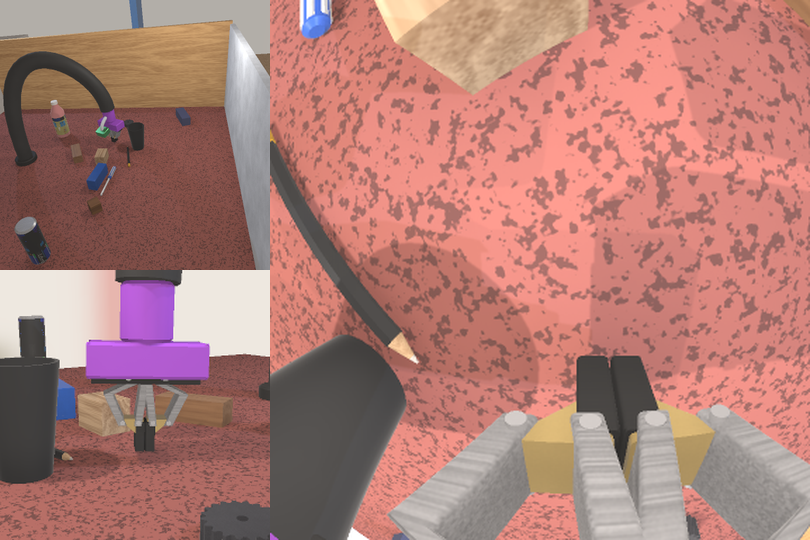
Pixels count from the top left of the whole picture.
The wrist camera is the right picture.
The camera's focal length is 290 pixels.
> Give the horizontal offset in the image from the fingertips to the pencil located at (330, 250).
Close to 102 mm to the left.
> From the gripper's perspective, how far above or below its aim is the pencil located at (330, 250)?
Shift 43 mm up to line up.
